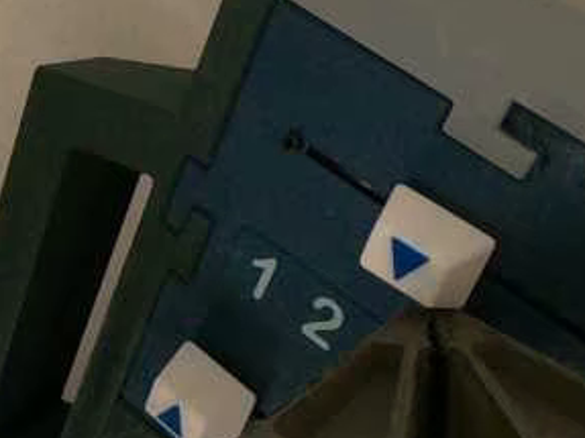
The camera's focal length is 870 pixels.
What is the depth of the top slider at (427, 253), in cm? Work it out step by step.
True span ~ 2.0 cm
Edges: (374, 222), (476, 282)
Span in the image = sqrt((476 - 374)**2 + (282 - 222)**2) = 118 px
Distance from the camera = focal length * true span / span in the image = 870 * 2.0 / 118 = 14.7 cm
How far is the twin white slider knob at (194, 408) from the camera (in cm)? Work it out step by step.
True span ~ 1.7 cm
Edges: (171, 435), (227, 371)
Span in the image = sqrt((227 - 171)**2 + (435 - 371)**2) = 85 px
Distance from the camera = focal length * true span / span in the image = 870 * 1.7 / 85 = 17.4 cm
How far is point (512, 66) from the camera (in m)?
0.14
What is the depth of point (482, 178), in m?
0.14
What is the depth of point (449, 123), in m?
0.15
